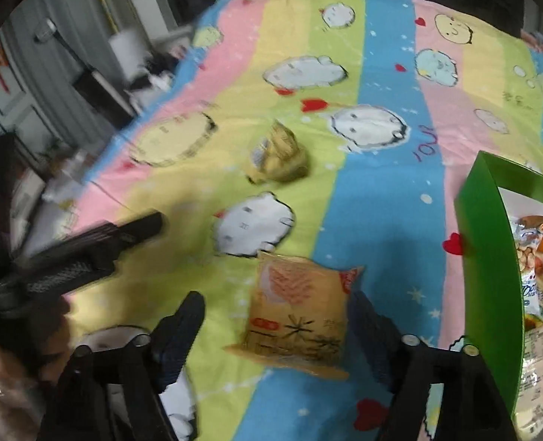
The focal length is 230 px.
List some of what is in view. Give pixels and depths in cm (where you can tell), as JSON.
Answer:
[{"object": "green box", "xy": [488, 276]}, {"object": "flat orange-yellow snack packet", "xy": [301, 313]}, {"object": "crumpled yellow snack packet", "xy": [279, 155], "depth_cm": 20.2}, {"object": "striped cartoon bedsheet", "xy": [387, 134], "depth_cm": 24.5}]

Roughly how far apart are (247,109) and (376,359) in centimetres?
34.7

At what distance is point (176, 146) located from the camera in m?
0.302

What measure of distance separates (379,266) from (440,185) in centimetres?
12.1

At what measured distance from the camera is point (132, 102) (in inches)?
20.64

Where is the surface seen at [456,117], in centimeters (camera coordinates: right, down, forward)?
(28.8, -16.8, 24.7)

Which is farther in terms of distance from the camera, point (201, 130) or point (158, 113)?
point (158, 113)

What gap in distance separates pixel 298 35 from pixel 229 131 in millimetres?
326

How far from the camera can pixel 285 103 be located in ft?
1.032

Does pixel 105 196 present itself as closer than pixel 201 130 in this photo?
Yes

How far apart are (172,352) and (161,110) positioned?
448 millimetres

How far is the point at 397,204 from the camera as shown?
0.190 metres

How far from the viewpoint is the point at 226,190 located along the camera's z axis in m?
0.238

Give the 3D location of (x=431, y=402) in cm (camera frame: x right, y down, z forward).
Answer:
(11.0, 12.3, 9.1)

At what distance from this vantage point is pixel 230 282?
7.03 inches

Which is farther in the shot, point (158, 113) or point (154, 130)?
point (158, 113)

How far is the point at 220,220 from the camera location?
0.217 meters

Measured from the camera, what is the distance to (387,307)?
5.63 inches
